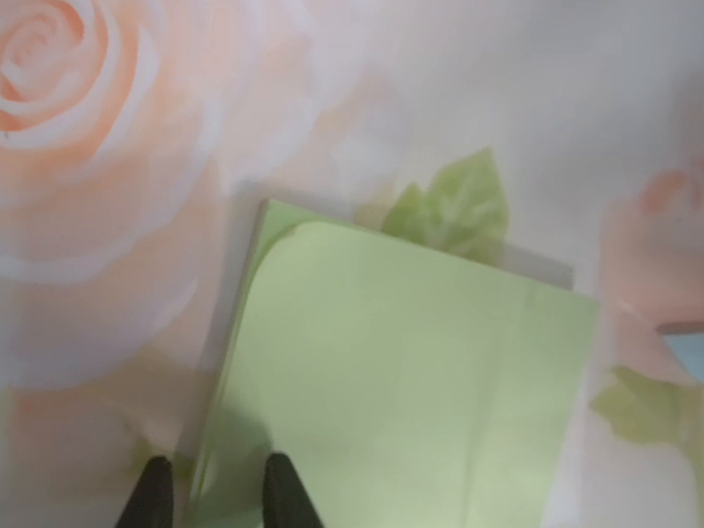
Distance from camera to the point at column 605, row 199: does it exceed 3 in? yes
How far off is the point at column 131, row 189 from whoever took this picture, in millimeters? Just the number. 91
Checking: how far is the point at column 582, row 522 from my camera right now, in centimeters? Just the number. 14.0
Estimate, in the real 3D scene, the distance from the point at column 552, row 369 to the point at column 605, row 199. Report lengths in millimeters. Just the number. 40
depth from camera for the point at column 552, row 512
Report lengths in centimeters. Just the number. 13.6
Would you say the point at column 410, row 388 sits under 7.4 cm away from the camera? no
